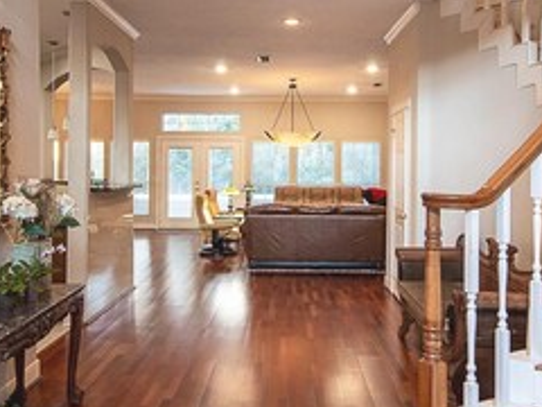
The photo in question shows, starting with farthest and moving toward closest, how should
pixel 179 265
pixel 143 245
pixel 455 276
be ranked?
pixel 143 245 → pixel 179 265 → pixel 455 276

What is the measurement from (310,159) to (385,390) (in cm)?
925

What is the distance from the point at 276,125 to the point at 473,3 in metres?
7.90

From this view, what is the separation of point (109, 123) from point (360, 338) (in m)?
9.04

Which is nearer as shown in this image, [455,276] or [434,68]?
[455,276]

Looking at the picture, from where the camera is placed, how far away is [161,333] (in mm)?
4738

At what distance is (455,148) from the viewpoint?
5.07 m

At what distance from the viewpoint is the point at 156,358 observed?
13.5ft

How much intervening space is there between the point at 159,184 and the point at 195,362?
8832 mm

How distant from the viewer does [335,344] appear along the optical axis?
4383mm

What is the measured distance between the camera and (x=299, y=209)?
7.51m

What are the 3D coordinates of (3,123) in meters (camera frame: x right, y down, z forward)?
(-1.30, -0.41, 2.97)

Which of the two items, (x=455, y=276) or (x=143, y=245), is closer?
(x=455, y=276)

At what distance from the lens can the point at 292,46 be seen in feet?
22.8

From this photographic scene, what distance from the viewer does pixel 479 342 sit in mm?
2800

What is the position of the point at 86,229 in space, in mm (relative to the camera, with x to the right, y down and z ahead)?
(-1459, 186, 4916)

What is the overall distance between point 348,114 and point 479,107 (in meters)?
7.78

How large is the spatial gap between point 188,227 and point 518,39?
899cm

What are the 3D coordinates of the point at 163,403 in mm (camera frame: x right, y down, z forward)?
(-565, 1059, 3360)

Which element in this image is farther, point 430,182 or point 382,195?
point 382,195

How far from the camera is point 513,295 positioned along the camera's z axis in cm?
286

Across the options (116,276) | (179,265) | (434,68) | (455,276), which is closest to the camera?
(455,276)

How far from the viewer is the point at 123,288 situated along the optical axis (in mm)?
6142
